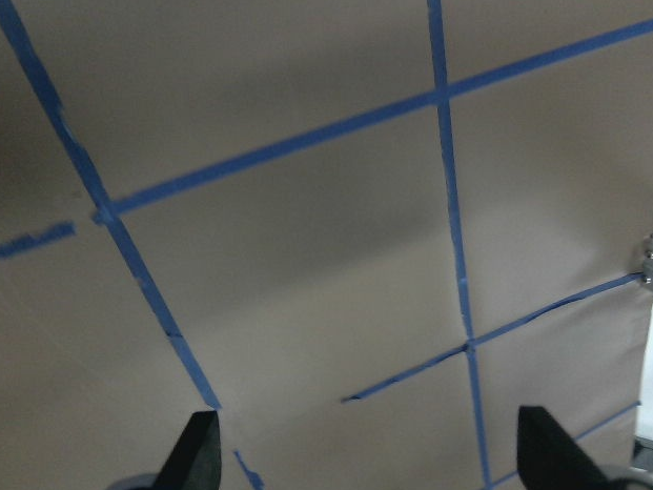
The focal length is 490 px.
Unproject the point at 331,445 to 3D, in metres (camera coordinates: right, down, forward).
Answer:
(0.005, 0.177, 0.431)

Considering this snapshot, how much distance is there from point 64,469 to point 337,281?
24.6 cm

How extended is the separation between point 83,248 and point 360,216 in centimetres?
19.0

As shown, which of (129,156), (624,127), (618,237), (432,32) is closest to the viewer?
(129,156)

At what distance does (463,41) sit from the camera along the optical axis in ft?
1.124

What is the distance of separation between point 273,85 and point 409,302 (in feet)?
0.668

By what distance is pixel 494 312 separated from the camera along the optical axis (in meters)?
0.437

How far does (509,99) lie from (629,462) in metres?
0.479

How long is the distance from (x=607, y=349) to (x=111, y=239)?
0.478m

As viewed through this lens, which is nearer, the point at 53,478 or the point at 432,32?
the point at 432,32

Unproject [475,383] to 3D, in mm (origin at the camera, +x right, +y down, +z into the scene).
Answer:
(140, 130, 458)

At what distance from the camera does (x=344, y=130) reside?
1.111 ft

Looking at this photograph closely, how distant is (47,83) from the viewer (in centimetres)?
27.4

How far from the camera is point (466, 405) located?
464 millimetres

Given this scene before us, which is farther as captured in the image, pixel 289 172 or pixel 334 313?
pixel 334 313

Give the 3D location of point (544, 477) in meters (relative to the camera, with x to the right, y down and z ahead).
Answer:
(0.056, 0.060, 0.125)

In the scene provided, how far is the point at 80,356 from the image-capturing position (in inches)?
13.26

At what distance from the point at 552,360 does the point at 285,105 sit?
36.0cm

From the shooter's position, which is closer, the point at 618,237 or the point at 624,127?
the point at 624,127

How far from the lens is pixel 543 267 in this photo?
43.6cm

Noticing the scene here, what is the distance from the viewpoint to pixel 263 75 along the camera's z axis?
0.310 m

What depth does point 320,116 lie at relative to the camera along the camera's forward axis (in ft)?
1.082

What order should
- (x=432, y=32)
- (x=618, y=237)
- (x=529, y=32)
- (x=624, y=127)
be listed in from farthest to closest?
1. (x=618, y=237)
2. (x=624, y=127)
3. (x=529, y=32)
4. (x=432, y=32)
